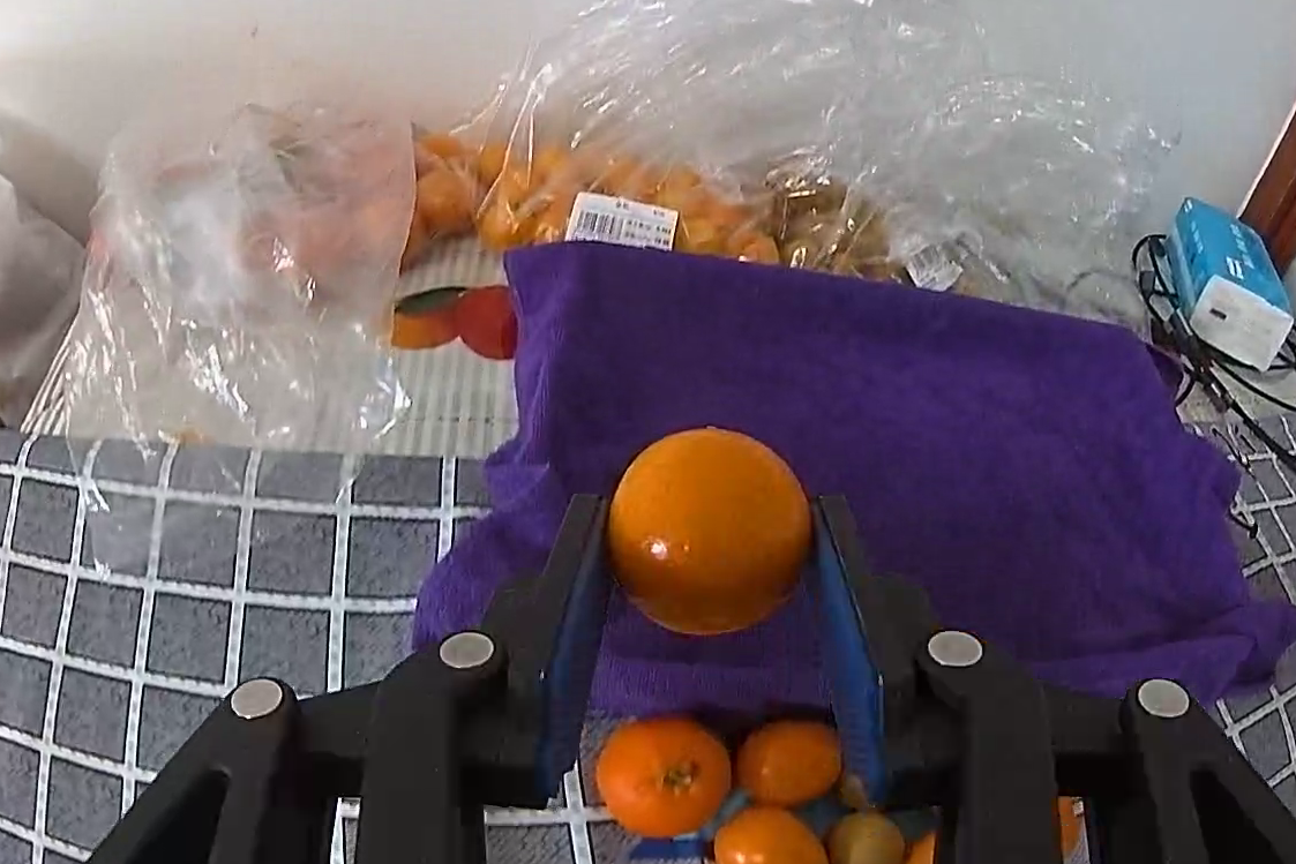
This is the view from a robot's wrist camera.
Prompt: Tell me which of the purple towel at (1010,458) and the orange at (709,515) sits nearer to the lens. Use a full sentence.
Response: Looking at the purple towel at (1010,458) and the orange at (709,515), what sits nearer the lens is the orange.

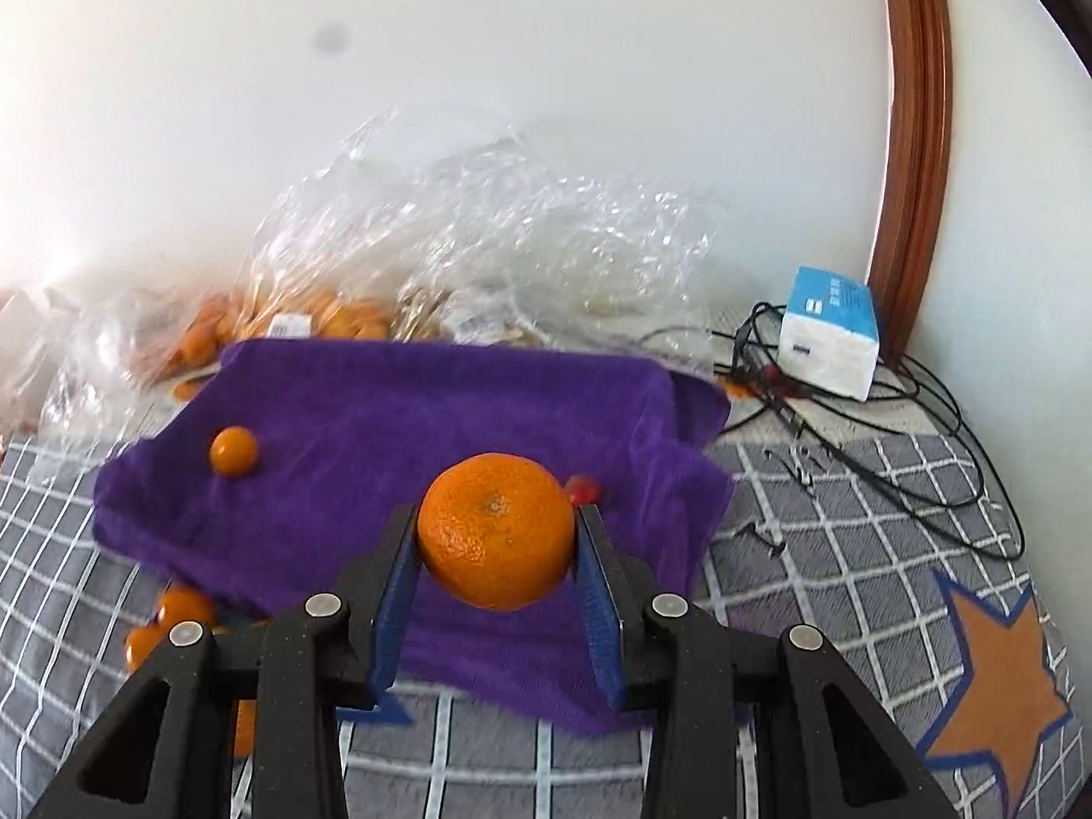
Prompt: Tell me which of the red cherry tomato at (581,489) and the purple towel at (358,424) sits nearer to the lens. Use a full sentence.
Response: Looking at the red cherry tomato at (581,489) and the purple towel at (358,424), what sits nearer the lens is the red cherry tomato.

